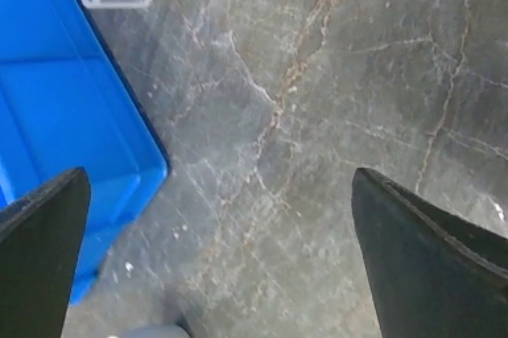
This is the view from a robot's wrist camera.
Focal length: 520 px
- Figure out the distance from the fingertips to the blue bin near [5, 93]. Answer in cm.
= 15.1
